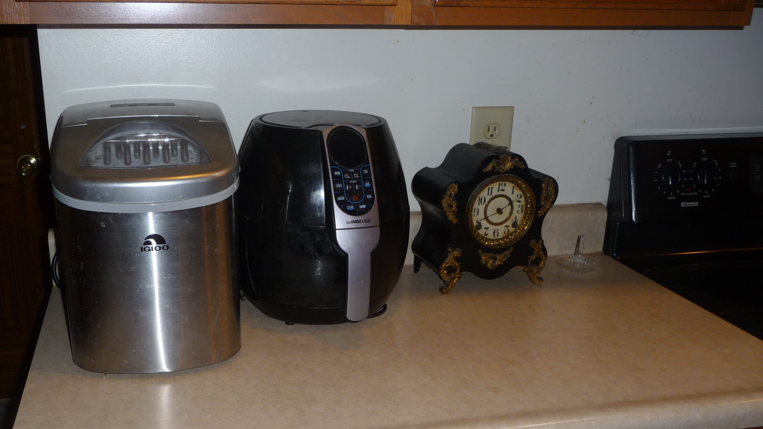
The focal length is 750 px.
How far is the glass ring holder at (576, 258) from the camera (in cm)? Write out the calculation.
Edges: (578, 236), (596, 269)
Actual size ≈ 7.4 cm
Size in the image = √((596 − 578)² + (269 − 236)²) = 38 px
Depth = focal length × actual size / size in the image = 750 × 7.4 / 38 = 146.1 cm
